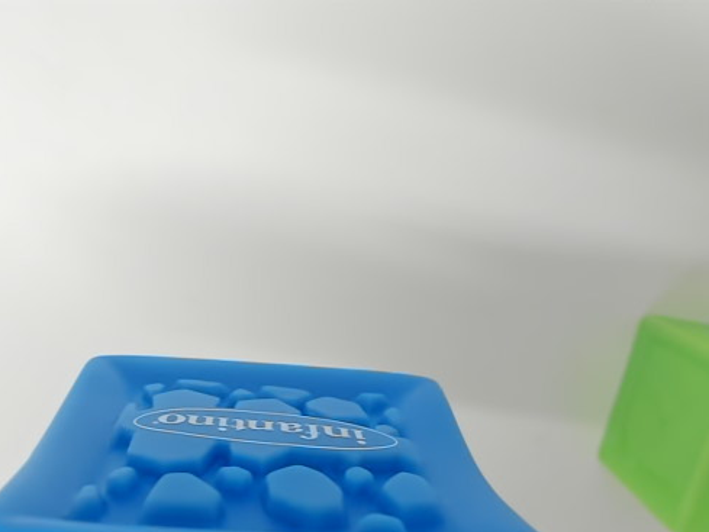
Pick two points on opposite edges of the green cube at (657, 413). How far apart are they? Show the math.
Actual size ≈ 6.4 cm
Endpoints: (657, 316), (657, 515)
Size in pixels = 515 - 316 = 199 px
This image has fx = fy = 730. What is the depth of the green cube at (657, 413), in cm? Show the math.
Depth = focal length · actual size / size in pixels = 730 · 6.4 / 199 = 23.5 cm
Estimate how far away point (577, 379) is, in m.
0.252
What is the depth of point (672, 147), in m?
0.230
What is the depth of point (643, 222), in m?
0.237
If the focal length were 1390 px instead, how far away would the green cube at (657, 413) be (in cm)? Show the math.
Depth = focal length · actual size / size in pixels = 1390 · 6.4 / 199 = 44.7 cm
